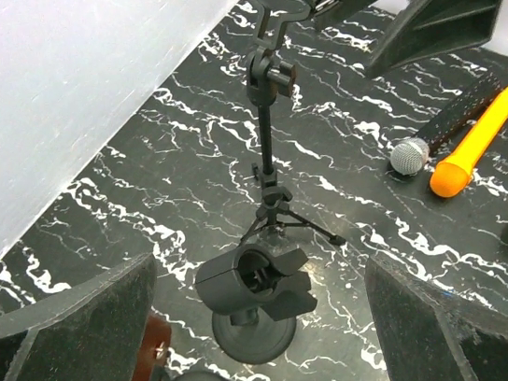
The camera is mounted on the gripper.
Q: What is the projected distance from the fingertips to the tripod at (270, 76) along the approach direction?
A: 15.2 centimetres
Q: Where is the black round-base stand at (256, 343) left-right relative to the gripper fingers, and how far?
A: 0.9 centimetres left
Q: What's the along-axis gap between the gripper tips and the black round-base stand at (256, 343)?
A: 9.4 centimetres
Q: lateral delta fingertips to the tripod at (270, 76)
A: 0.5 centimetres right
